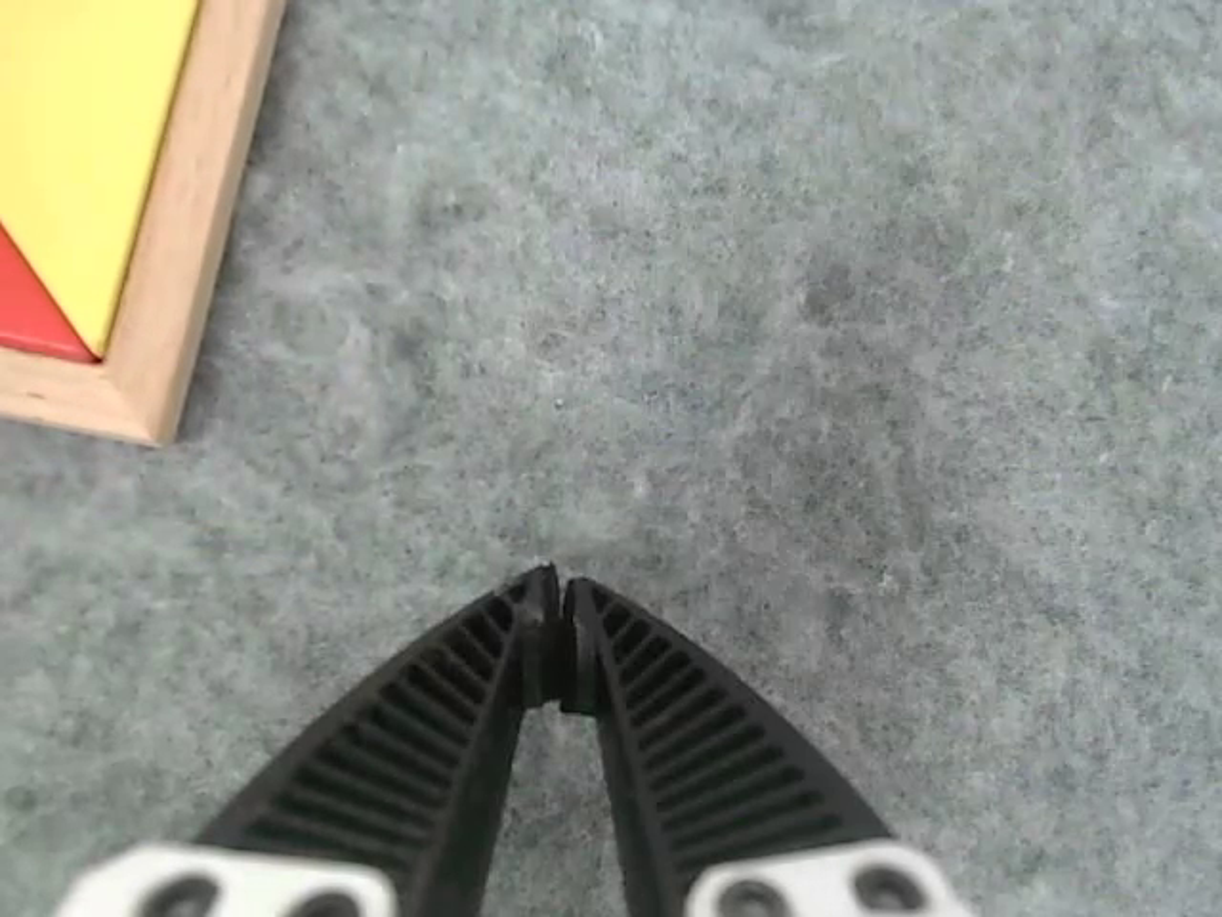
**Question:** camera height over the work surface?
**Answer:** 14.4cm

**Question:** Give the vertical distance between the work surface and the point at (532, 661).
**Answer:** 2.9cm

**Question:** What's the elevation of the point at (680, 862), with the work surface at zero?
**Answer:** 6.5cm

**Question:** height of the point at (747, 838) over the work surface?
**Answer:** 6.3cm

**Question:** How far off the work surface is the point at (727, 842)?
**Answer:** 6.4cm

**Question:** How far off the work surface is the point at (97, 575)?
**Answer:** 0.0cm

